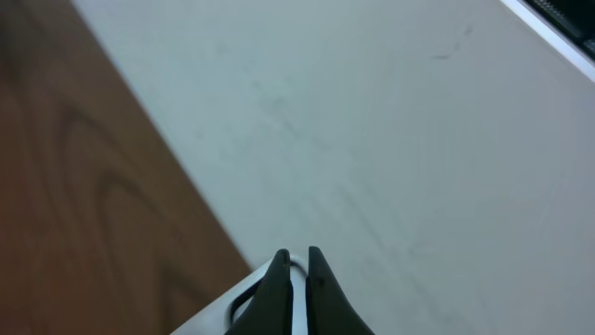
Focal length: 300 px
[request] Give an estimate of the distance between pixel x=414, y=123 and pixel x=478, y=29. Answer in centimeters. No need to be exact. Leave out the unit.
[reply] 9
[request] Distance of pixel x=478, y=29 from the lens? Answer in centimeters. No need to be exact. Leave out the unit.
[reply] 25
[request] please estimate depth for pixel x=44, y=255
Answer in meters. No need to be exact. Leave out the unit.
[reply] 0.21
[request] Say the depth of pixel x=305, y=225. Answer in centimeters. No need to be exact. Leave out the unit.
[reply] 32
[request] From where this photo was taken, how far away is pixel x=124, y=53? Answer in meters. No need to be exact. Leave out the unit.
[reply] 0.41
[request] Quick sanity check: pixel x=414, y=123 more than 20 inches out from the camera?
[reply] No.
